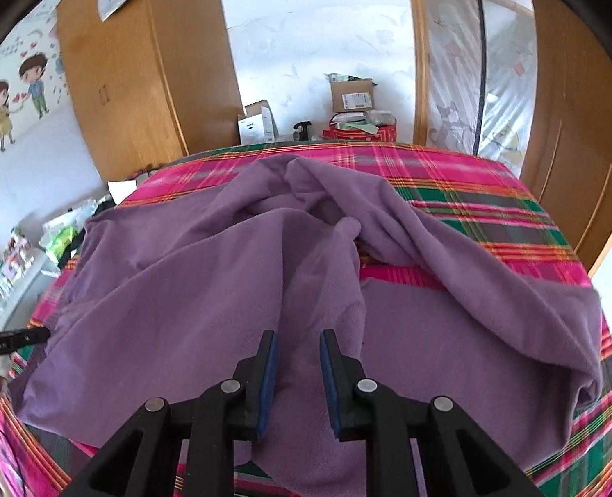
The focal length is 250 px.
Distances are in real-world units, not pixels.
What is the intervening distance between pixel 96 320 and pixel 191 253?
103mm

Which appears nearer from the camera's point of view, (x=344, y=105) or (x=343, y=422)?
(x=343, y=422)

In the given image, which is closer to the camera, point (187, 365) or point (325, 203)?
point (187, 365)

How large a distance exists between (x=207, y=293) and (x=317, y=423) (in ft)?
0.37

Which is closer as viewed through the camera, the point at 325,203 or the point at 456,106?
the point at 325,203

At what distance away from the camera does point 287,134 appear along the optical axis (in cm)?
131.9

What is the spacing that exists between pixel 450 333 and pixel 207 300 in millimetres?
174

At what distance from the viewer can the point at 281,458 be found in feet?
0.32

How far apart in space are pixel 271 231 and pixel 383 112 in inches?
40.91

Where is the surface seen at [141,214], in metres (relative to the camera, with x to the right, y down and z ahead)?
(-0.249, -0.058, 0.321)

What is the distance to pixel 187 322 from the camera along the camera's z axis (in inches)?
6.23

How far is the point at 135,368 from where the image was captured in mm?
139

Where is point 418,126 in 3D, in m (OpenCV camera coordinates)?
(0.571, -0.633, 1.088)

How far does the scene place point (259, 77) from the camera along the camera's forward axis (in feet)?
3.68

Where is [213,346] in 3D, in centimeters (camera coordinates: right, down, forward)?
(-5.5, 5.8, 13.5)

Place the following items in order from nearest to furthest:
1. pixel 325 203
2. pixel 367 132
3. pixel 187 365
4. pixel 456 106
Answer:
pixel 187 365, pixel 325 203, pixel 367 132, pixel 456 106

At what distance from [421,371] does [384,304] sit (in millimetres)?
57

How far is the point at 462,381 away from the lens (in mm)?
122

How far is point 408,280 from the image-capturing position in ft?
0.62

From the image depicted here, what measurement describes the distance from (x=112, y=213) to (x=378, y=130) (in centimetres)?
97.3

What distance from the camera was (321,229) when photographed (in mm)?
197

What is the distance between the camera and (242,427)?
0.188ft

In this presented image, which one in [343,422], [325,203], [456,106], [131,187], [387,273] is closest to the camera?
[343,422]
